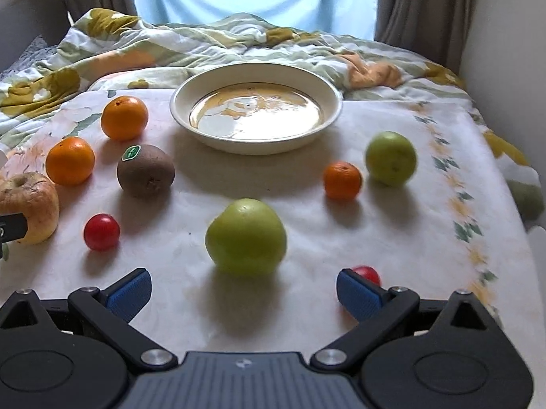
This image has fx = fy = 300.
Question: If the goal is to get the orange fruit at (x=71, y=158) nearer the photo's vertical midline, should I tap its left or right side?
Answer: Left

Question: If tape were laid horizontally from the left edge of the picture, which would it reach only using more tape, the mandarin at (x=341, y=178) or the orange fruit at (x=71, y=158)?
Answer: The mandarin

